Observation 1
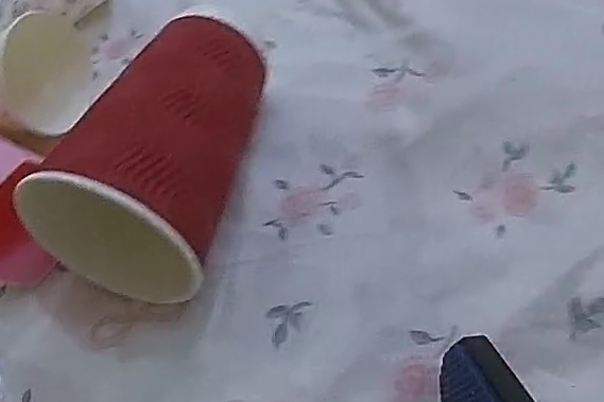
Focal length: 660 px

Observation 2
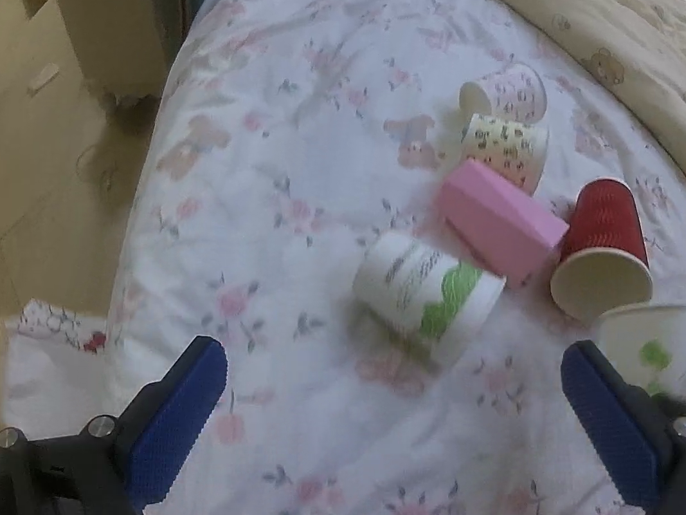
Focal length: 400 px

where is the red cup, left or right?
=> right
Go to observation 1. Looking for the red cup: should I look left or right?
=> left
